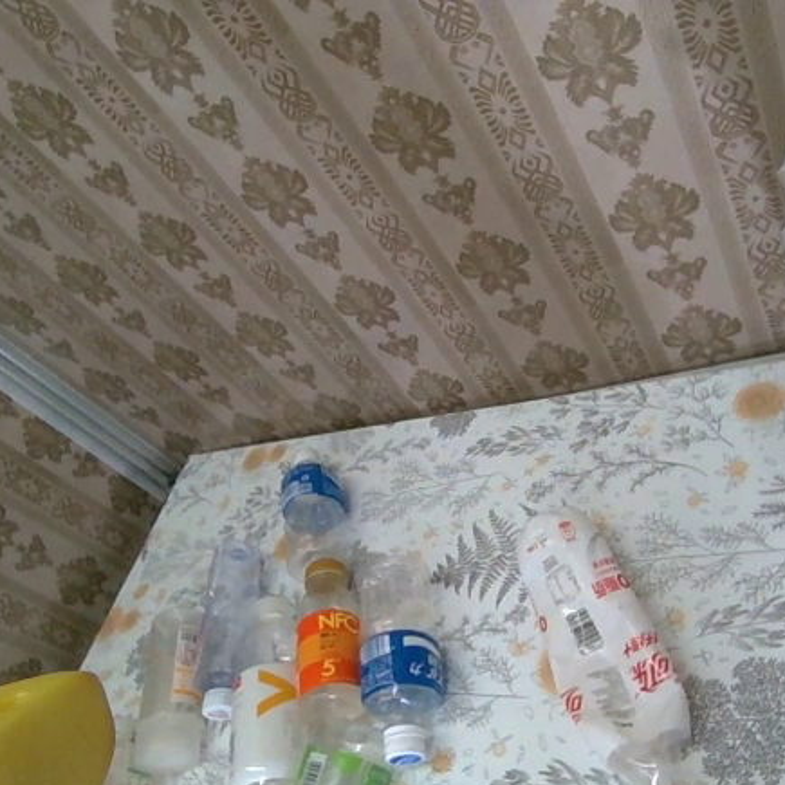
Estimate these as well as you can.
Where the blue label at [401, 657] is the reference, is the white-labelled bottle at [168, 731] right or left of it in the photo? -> left
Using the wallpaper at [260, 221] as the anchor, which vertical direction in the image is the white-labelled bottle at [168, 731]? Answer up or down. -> down
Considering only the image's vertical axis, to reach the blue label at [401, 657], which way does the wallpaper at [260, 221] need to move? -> down
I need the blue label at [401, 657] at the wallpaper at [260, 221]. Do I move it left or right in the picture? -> left
